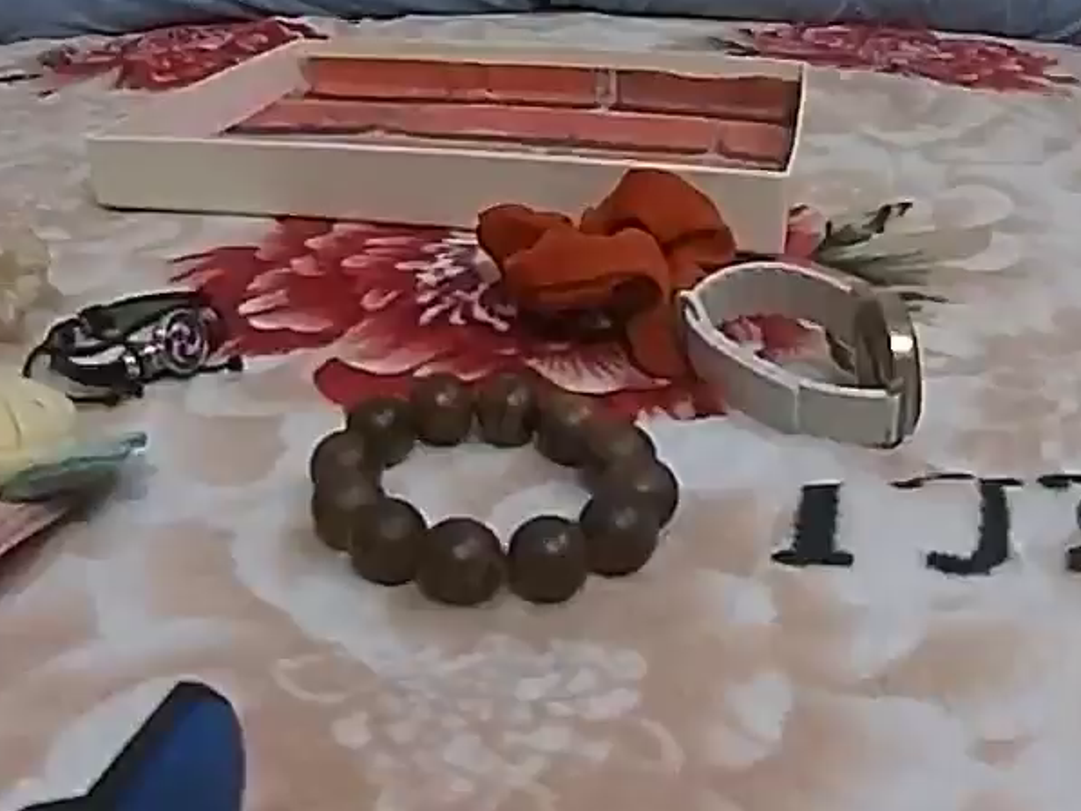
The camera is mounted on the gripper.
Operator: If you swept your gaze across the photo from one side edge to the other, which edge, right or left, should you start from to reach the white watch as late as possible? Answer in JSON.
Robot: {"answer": "left"}
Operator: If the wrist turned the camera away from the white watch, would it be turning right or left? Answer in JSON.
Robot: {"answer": "left"}
